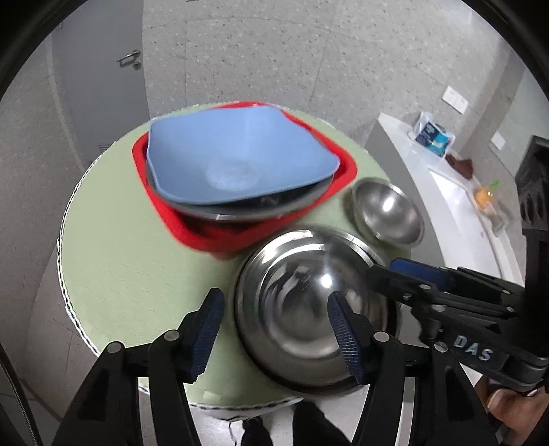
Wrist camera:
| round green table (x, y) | (130, 274) |
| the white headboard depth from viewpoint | No white headboard in this image. |
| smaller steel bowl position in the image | (387, 213) |
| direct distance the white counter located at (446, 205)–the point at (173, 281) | 747mm. |
